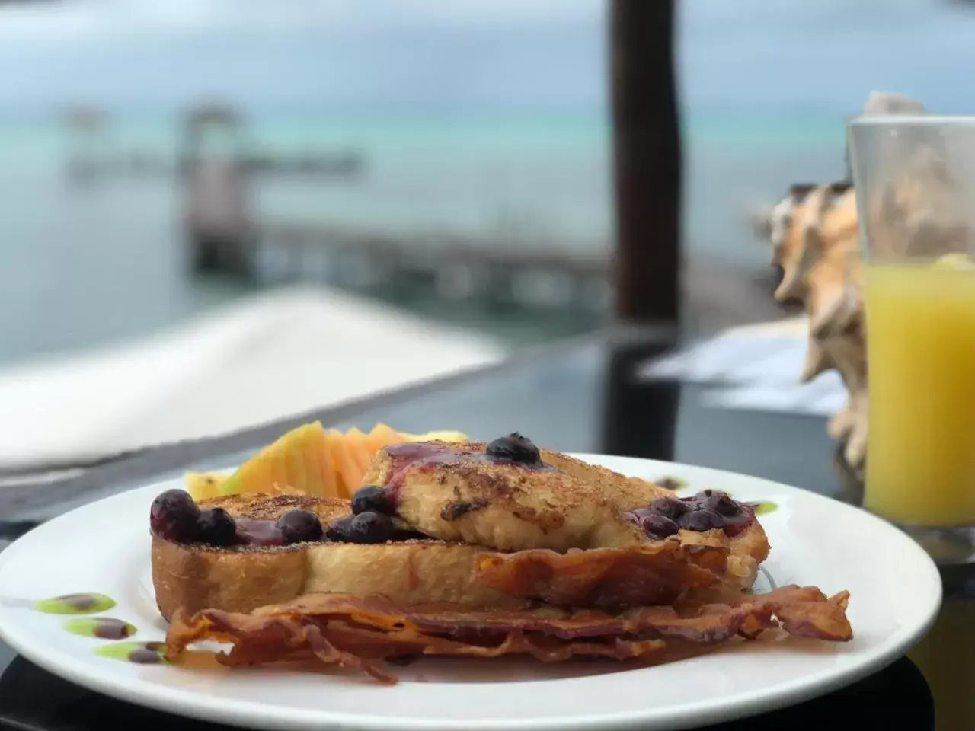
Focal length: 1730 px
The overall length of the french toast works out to 167 mm.
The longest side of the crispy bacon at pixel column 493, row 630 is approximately 175 mm.
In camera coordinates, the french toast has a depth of 478 mm.
